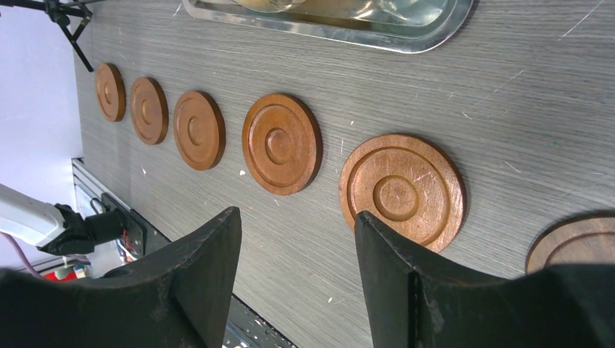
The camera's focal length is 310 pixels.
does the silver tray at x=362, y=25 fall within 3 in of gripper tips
no
